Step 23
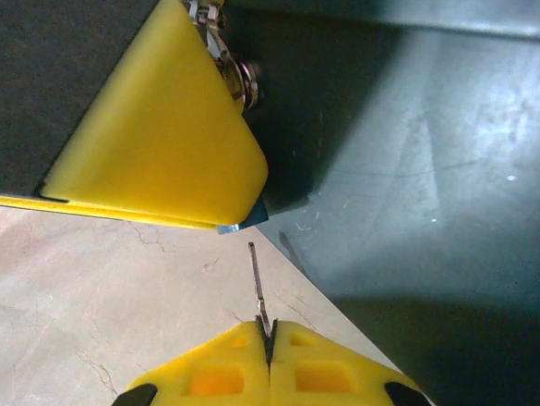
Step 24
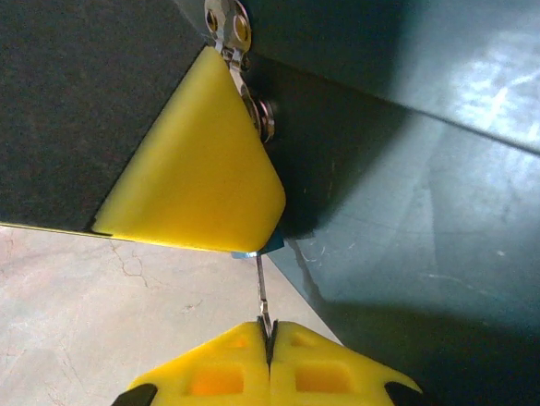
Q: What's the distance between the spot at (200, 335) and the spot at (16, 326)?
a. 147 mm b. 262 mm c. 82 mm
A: a
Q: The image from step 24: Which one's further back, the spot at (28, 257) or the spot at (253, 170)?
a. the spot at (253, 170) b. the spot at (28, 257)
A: b
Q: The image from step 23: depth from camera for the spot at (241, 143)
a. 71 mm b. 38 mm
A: a
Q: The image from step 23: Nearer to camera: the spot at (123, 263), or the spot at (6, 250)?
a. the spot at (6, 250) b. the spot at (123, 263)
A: b
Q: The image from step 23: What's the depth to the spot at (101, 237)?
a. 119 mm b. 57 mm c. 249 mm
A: c
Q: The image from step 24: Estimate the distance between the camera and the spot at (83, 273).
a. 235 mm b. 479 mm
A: a
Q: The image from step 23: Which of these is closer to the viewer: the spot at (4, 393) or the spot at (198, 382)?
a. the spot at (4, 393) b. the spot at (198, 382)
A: b
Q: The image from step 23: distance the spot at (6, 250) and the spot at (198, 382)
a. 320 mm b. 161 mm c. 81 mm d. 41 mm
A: a
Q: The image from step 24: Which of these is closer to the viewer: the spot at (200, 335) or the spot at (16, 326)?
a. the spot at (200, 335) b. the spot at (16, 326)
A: a
